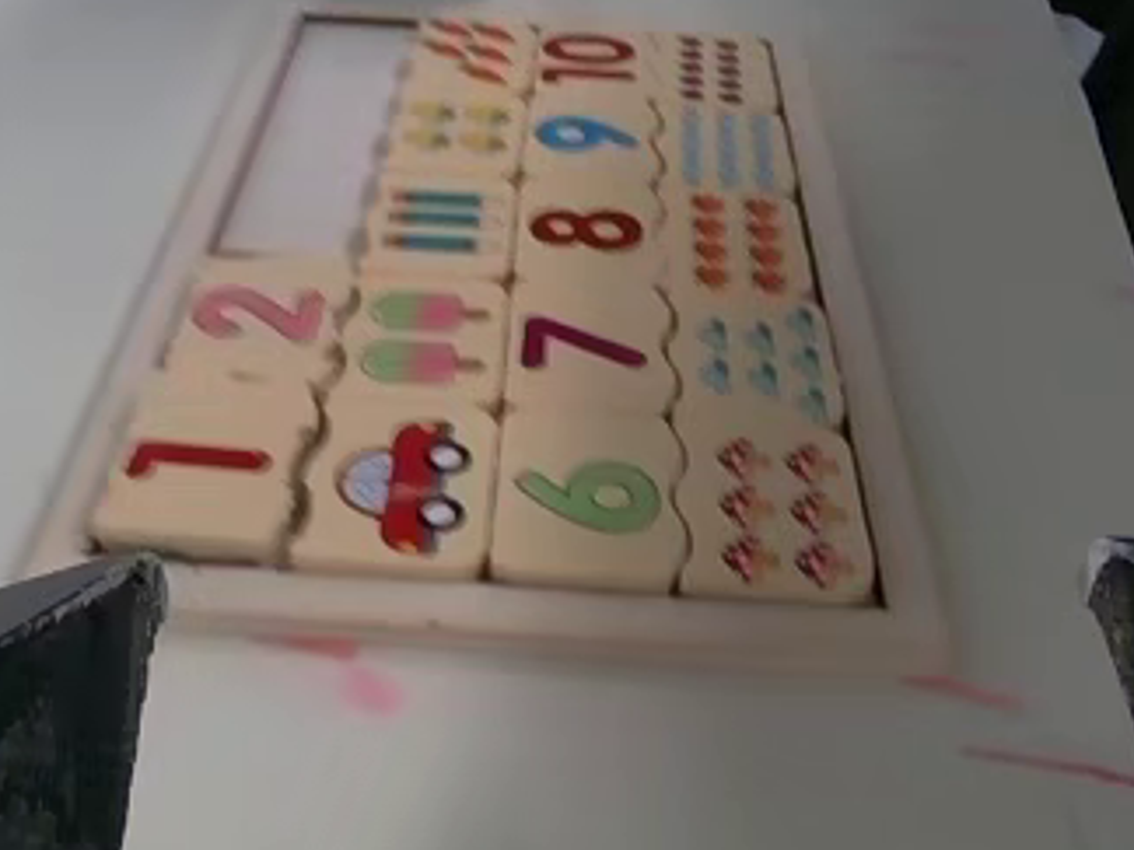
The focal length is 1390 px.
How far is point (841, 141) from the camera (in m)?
0.30
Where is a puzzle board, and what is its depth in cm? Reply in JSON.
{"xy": [544, 390], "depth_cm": 22.8}
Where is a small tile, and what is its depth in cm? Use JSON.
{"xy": [582, 519], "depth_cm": 20.6}
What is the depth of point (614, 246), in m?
0.26
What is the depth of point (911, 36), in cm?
35.0
